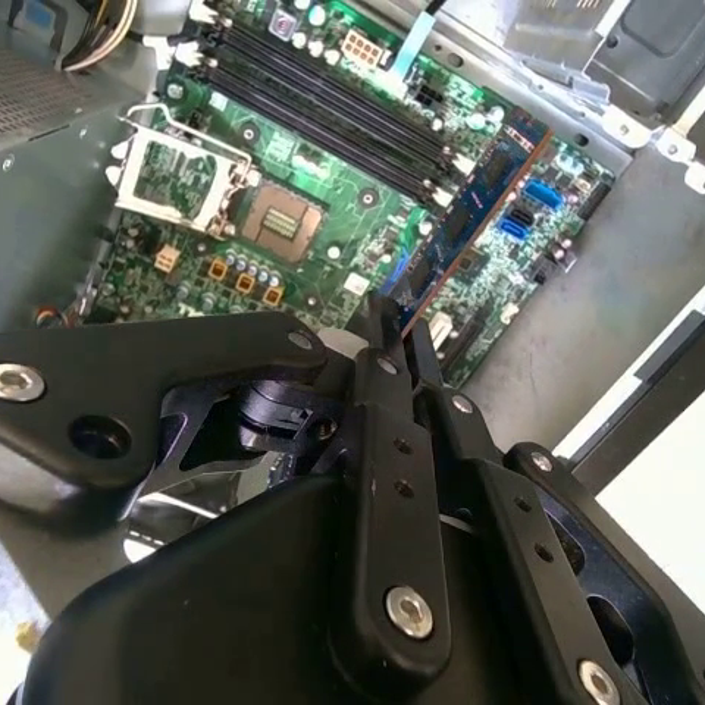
### Judging by the image, how wide do you think the processor chip at (284, 221) is? Report lengths in centimeters. No need to be exact.
4 cm

### Distance, the processor chip at (284, 221) to the motherboard at (294, 184)? Report lengths in centimeters. No need to be exact.
2 cm

